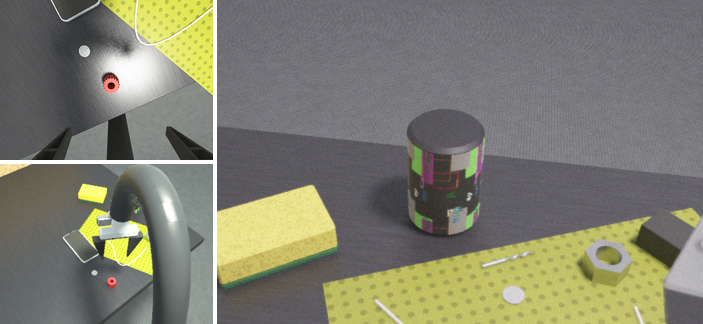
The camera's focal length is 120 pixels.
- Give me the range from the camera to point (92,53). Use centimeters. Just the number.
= 21.3
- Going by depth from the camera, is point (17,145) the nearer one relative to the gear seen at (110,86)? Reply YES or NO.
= NO.
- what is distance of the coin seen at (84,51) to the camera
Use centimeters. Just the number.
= 21.0
